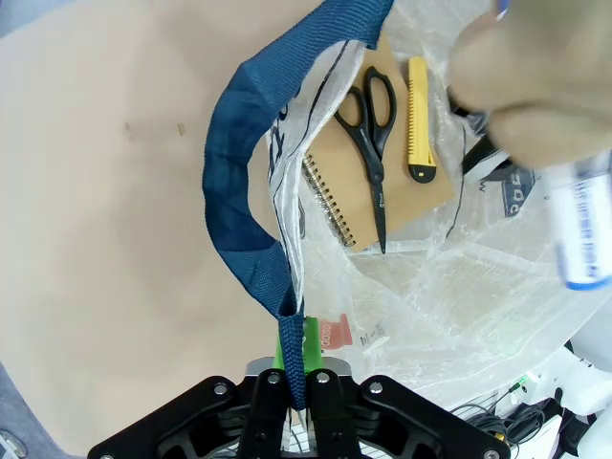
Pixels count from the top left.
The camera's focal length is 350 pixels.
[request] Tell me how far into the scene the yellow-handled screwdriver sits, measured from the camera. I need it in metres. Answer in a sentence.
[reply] I don't see any yellow-handled screwdriver in this image.
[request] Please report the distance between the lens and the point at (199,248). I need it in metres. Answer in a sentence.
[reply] From the lens, the point at (199,248) is about 0.359 metres away.
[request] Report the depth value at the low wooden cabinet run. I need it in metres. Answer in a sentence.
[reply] I can't answer that: there isn't a low wooden cabinet run in the photo.
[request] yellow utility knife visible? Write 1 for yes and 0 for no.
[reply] 1
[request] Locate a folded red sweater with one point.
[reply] I don't see a folded red sweater.
